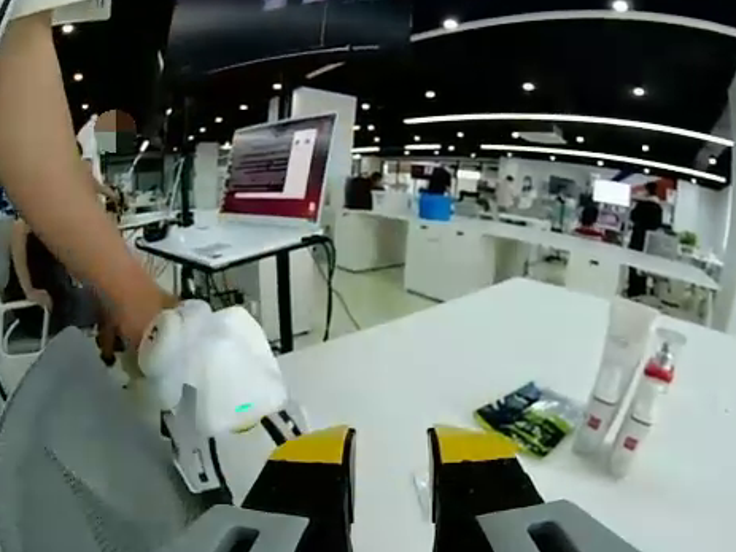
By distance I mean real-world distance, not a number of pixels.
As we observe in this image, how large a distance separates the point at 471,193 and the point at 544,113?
1767 millimetres

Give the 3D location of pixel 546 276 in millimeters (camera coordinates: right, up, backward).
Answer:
(2320, 8, -3970)

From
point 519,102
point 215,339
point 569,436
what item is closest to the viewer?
point 215,339

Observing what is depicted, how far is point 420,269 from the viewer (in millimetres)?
3219

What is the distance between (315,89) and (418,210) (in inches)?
104.37

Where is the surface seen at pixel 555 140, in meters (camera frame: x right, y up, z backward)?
(2.997, 2.224, -4.528)

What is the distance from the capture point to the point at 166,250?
0.53 metres

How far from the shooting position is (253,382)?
0.17m

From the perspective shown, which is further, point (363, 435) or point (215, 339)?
point (363, 435)

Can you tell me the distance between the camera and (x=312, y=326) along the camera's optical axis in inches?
96.57

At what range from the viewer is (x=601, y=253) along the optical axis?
2.12m

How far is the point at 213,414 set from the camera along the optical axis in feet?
0.50

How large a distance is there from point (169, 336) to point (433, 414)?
355mm

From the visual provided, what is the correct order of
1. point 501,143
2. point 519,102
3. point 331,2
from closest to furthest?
point 331,2, point 519,102, point 501,143

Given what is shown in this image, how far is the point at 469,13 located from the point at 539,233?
2.28 meters

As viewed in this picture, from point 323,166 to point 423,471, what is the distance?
0.54 meters

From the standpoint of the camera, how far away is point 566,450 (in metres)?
0.31

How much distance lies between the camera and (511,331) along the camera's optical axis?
672 mm

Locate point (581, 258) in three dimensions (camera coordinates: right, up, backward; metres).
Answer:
(1.496, 0.131, -2.033)

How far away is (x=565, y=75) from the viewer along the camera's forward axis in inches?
117.92

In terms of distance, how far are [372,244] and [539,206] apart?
2.92m

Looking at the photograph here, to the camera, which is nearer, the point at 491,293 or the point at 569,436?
the point at 569,436

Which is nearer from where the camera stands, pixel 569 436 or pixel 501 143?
pixel 569 436
